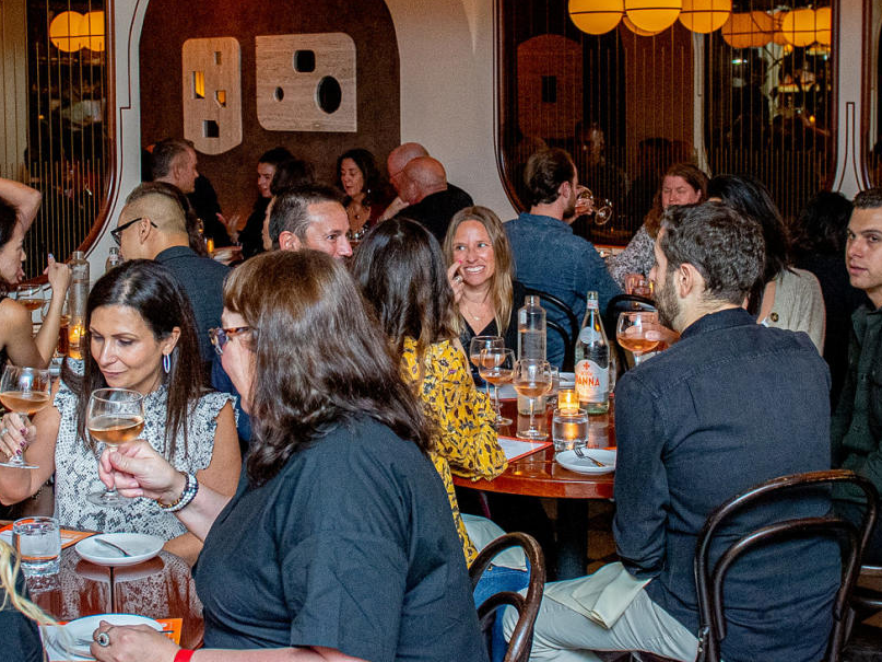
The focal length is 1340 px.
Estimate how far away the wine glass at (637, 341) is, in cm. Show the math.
Endpoints: (631, 310), (631, 365)
Real size ≈ 15.8 cm
Size in the image = 365 − 310 = 55 px
Depth = focal length × real size ÷ size in the image = 1340 × 15.8 ÷ 55 = 384.9 cm
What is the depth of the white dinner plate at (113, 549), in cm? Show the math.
Endpoints: (73, 548), (163, 541)
Real size ≈ 18.9 cm
Size in the image = √((163 − 73)² + (548 − 541)²) = 90 px
Depth = focal length × real size ÷ size in the image = 1340 × 18.9 ÷ 90 = 281.4 cm
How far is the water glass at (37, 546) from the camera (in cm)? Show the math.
Endpoints: (37, 516), (37, 576)
Real size ≈ 12.1 cm
Size in the image = 576 − 516 = 60 px
Depth = focal length × real size ÷ size in the image = 1340 × 12.1 ÷ 60 = 270.2 cm
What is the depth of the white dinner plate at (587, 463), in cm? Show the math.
Endpoints: (554, 460), (615, 461)
Real size ≈ 16.4 cm
Size in the image = √((615 − 554)² + (461 − 460)²) = 61 px
Depth = focal length × real size ÷ size in the image = 1340 × 16.4 ÷ 61 = 360.3 cm
